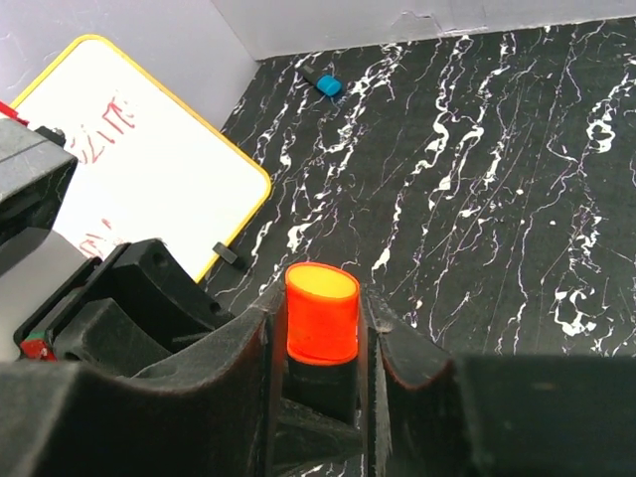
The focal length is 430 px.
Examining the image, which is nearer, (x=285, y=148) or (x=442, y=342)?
(x=442, y=342)

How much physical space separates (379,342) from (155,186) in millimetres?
489

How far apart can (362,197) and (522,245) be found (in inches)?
7.64

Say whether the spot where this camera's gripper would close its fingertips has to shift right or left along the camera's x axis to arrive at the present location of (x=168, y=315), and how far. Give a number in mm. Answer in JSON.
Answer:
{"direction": "left", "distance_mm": 61}

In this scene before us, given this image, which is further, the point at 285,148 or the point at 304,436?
the point at 285,148

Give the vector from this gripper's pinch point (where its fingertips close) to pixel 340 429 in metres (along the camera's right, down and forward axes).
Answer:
(0.008, 0.058, 0.024)

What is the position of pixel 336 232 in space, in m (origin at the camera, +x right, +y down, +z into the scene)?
(0.022, -0.008, 0.508)

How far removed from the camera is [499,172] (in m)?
0.446

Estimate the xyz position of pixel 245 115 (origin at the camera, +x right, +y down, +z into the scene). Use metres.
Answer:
(-0.119, -0.205, 0.731)

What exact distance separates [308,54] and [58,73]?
39.2 cm

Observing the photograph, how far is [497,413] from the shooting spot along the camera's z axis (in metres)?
0.031

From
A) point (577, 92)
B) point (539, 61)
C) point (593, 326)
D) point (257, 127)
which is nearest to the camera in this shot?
point (593, 326)

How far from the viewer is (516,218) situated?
0.409m

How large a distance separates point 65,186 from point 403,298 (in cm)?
33.0

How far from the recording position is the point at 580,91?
0.450 metres

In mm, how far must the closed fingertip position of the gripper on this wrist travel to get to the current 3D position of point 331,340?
18

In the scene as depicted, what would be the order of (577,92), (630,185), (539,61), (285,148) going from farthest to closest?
(285,148), (539,61), (577,92), (630,185)

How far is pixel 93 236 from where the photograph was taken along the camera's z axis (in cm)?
51.0

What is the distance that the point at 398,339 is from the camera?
91 mm

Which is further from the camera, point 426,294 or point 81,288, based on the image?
point 426,294

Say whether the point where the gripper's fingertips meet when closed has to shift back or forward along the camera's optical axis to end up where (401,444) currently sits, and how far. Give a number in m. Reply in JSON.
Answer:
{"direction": "back", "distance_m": 0.093}

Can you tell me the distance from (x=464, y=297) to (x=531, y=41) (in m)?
0.353

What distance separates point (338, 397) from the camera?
0.568ft

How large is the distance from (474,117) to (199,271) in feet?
1.248

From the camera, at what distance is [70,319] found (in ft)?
0.478

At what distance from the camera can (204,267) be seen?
1.771 ft

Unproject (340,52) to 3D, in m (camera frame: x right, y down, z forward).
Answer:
(0.037, -0.303, 0.702)
